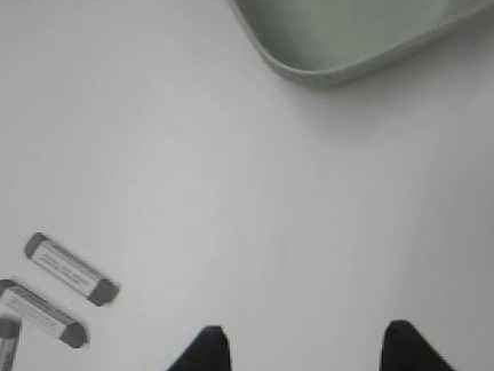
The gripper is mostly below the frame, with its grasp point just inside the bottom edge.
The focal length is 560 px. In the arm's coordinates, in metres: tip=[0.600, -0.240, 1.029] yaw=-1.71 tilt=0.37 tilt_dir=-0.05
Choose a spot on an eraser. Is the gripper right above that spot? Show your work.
Eraser: at (42, 251)
Spot straight below the gripper: (314, 267)
Offset right in the image ≈ -0.172 m
Offset up in the image ≈ 0.012 m
Image right, in the arm's axes = (cos(yaw), sin(yaw)) = (cos(-1.71), sin(-1.71)) = (-0.139, -0.990)
Image up, in the arm's axes = (-sin(yaw), cos(yaw)) = (0.990, -0.139)
Move = offset right × image right + offset up × image up = -0.172 × (-0.139, -0.990) + 0.012 × (0.990, -0.139) = (0.036, 0.169) m
New position = tip + move = (0.600, -0.240) + (0.036, 0.169) = (0.636, -0.071) m
Distance to move = √(0.036² + 0.169²) = 0.173 m
Lined up (within 0.02 m)? 0.173 ≥ 0.02, so no
